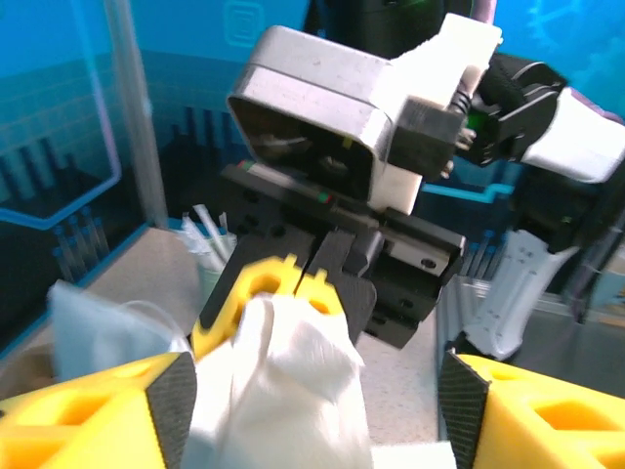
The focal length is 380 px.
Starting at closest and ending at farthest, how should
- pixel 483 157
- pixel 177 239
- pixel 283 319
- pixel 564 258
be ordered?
pixel 283 319 → pixel 483 157 → pixel 564 258 → pixel 177 239

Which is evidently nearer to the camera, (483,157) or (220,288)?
(220,288)

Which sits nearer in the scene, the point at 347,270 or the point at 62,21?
the point at 347,270

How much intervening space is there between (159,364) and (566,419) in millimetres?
82

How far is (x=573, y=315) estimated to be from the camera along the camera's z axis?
0.778 meters

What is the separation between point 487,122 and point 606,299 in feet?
2.336

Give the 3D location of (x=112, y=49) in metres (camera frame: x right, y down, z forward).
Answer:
(-0.403, -0.373, 0.760)

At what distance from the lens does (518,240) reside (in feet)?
1.494

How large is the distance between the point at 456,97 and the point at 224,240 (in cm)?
57.5

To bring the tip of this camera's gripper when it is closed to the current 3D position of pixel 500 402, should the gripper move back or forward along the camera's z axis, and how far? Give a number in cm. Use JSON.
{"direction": "back", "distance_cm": 2.5}

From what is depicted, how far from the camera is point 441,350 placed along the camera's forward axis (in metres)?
0.710

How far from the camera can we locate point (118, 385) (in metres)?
0.072

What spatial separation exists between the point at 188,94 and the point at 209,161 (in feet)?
0.506

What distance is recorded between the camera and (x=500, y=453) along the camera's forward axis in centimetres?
6.8

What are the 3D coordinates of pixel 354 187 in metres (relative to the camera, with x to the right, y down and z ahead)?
(0.014, -0.016, 0.129)

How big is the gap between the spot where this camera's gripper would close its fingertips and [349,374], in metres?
0.023

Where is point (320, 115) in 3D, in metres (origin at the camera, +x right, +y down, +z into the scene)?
(0.002, -0.027, 0.088)

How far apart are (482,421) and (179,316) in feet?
2.399

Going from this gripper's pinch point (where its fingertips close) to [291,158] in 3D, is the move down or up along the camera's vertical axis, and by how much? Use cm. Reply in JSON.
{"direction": "up", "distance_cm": 5.8}

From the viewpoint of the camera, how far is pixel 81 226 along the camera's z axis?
0.780 meters

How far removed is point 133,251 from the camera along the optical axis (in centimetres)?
88.3

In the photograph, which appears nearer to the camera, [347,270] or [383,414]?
[347,270]

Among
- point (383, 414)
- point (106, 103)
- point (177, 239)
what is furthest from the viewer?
point (177, 239)

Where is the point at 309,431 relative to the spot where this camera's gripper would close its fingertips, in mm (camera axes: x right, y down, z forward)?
(-2, 22, 15)

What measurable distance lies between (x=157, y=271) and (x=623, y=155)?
2.651 ft

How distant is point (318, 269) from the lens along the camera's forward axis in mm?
131

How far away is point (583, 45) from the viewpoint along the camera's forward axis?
61.0cm
